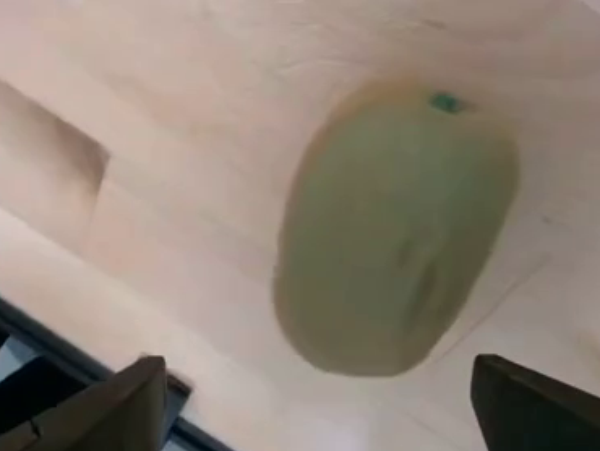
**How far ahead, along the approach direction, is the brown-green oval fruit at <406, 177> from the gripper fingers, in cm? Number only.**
4.0

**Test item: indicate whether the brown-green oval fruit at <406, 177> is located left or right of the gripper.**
right

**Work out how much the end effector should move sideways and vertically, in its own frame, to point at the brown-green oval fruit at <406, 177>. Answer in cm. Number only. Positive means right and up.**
[2.5, 3.5]

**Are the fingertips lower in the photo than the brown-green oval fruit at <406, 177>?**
yes

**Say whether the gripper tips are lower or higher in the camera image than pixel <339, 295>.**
lower

